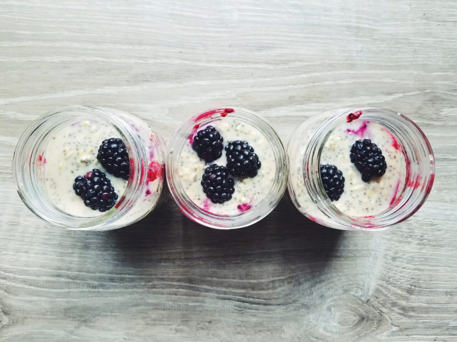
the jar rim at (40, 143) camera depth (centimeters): 27.9
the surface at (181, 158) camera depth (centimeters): 28.1
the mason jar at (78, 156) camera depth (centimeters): 28.2
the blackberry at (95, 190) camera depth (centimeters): 27.0
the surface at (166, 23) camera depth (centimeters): 32.1
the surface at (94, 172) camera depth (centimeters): 27.5
